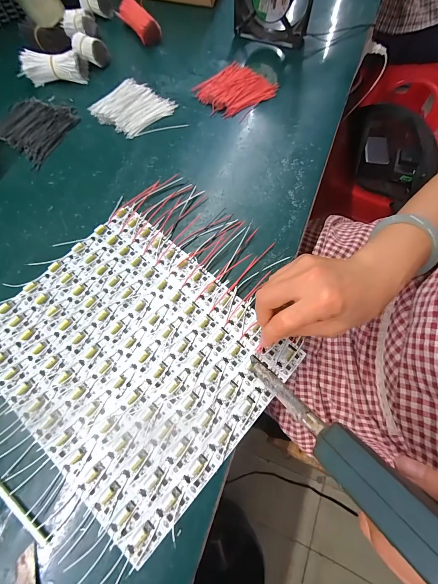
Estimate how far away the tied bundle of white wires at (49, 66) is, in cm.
42.9
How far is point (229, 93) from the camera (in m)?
0.419
